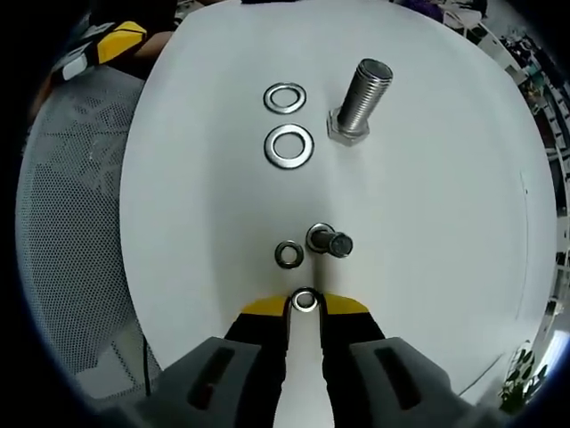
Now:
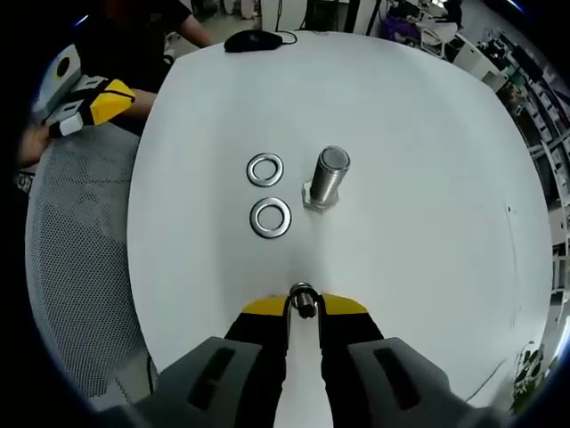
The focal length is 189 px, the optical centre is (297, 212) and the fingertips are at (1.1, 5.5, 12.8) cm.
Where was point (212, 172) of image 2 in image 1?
[224, 100]
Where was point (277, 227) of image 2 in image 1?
[296, 156]
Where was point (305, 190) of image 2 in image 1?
[332, 117]
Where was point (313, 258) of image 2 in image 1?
[335, 195]
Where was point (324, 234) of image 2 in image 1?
[349, 169]
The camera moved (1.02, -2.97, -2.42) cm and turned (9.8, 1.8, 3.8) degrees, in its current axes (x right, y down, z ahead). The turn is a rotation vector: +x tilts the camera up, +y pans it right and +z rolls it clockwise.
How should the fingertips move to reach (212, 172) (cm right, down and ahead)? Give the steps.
Same point in image 1: (224, 100)
Lens distortion: too large to triangulate
Depth by eye ≈ 17.3 cm
Right of the camera ≈ -8.6 cm
Down from the camera ≈ -4.0 cm
Offset = (right, down, depth) − fingertips = (-8.6, -4.0, 17.3) − (1.1, 5.5, 12.8) = (-9.7, -9.5, 4.5) cm
If I closed now, would that point be between the fingertips? no
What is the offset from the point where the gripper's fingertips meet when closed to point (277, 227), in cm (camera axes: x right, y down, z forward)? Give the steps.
Same point in image 1: (296, 156)
Lens distortion: small
Corrected for the turn = (296, 156) rotated by (-9.8, -1.8, -3.8) degrees = (288, 190)
Parallax in y = 190 − 227 = -37 px
Pixels from centre = 190 − 212 = -22 px
Depth = (focal length × move down − pixels from centre × move ahead) ÷ parallax = (189 × (-2.97) − (-22) × (-2.42)) ÷ (-37) = (-561.33 − 53.24) ÷ (-37) = -614.57 ÷ (-37) = 16.6 cm
Right of the camera = (x − centre x) × depth ÷ focal length = (277 − 297) × 16.6 ÷ 189 = -1.8 cm
Down from the camera = (y − centre y) × depth ÷ focal length = (227 − 212) × 16.6 ÷ 189 = 1.3 cm
Offset = (right, down, depth) − fingertips = (-1.8, 1.3, 16.6) − (1.1, 5.5, 12.8) = (-2.9, -4.2, 3.8) cm
If I closed now, would that point be between the fingertips? no
